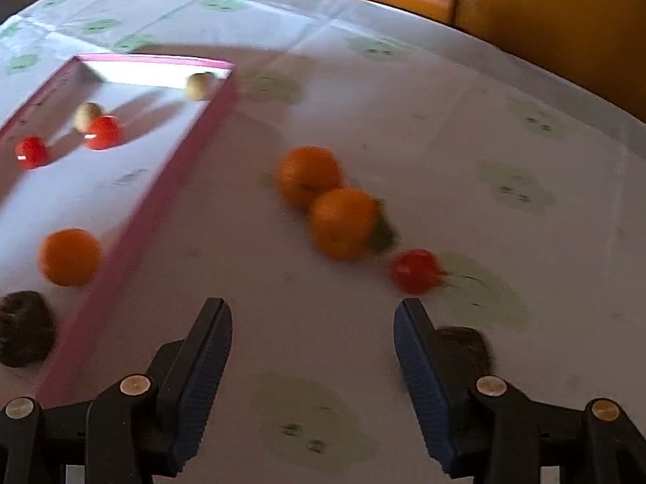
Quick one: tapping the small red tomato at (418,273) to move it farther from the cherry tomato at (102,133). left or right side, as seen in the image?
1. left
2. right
1. left
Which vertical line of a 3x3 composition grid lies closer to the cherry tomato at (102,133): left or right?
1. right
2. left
2. left
